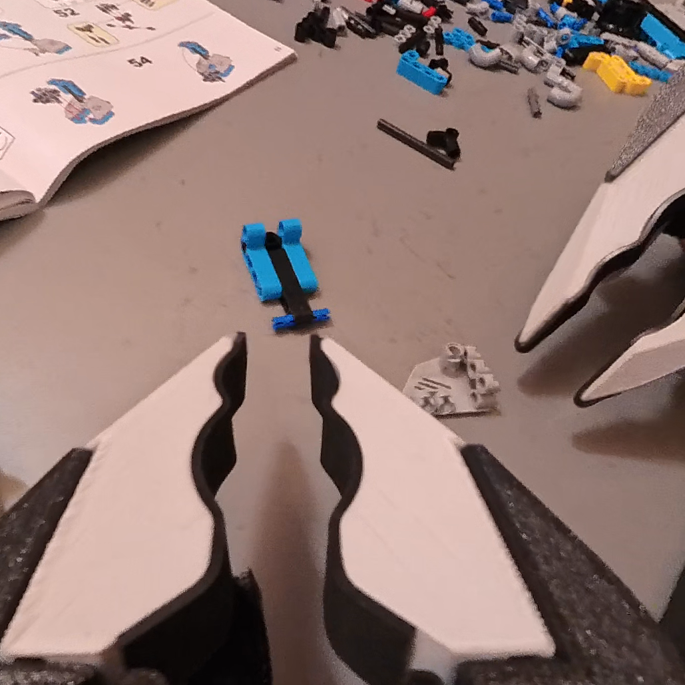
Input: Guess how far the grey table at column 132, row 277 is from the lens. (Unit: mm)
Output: ~210 mm
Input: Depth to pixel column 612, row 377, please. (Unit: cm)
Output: ~19 cm
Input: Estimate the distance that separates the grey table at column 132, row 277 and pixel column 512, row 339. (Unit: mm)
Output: ~162 mm
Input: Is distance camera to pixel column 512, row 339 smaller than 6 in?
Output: no
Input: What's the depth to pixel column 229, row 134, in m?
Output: ~0.27 m
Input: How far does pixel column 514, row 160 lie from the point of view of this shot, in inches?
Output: ~13 in
